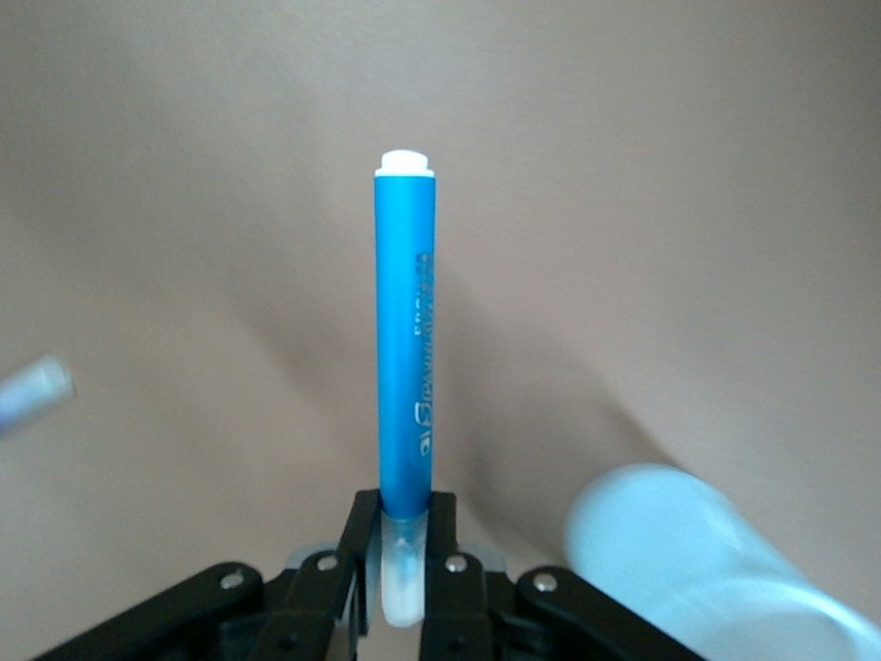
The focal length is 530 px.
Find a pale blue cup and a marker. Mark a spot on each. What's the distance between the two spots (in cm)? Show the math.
Pale blue cup: at (655, 537), depth ≈ 19.7 cm
Marker: at (405, 179), depth ≈ 11.8 cm
Gap in the image plane ≈ 14.1 cm
Depth gap = 19.7 − 11.8 = 7.9 cm
Total distance = √(gap in the image plane² + depth gap²) = √(14.1² + 7.9²) = 16.2 cm
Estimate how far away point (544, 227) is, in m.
0.239
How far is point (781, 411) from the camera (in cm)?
25.4
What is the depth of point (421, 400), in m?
0.136
